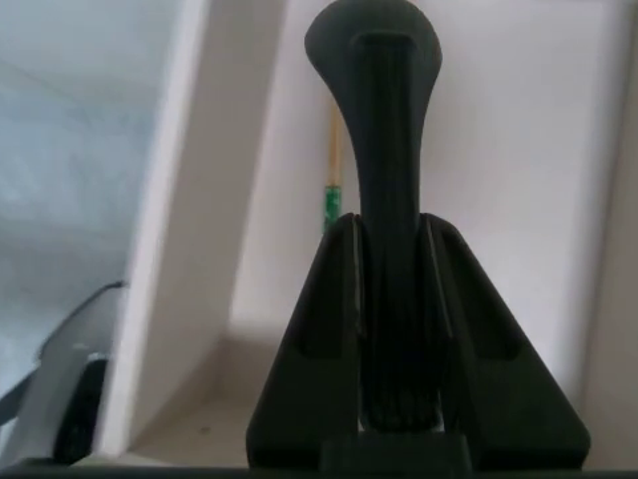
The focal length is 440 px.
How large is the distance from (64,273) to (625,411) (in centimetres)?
94.8

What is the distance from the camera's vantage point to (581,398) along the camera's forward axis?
33.0 centimetres

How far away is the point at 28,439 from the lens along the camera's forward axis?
0.621 meters

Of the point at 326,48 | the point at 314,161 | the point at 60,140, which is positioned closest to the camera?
the point at 326,48

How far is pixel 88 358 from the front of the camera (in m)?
0.675

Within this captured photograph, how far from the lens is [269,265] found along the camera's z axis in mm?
417

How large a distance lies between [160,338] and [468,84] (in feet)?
1.098

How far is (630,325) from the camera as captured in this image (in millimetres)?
285

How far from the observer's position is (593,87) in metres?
0.357

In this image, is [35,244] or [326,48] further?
[35,244]

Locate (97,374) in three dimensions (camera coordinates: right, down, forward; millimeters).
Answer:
(-316, 195, 654)

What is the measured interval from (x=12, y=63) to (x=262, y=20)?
0.422 m

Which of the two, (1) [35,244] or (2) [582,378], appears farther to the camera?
(1) [35,244]

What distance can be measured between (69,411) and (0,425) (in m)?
0.148

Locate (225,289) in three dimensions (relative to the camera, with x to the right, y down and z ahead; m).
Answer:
(-0.085, 0.046, 0.409)

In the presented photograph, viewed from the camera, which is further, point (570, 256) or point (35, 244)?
point (35, 244)

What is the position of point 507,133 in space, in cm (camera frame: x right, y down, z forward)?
(17.1, -9.6, 37.9)

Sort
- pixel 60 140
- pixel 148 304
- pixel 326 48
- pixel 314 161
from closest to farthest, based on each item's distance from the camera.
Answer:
pixel 326 48 → pixel 148 304 → pixel 314 161 → pixel 60 140

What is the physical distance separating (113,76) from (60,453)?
1.652 ft

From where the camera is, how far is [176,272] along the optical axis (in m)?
0.330

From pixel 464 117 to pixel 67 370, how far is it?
0.653m

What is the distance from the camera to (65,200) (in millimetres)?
904

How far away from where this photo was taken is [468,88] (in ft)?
1.264
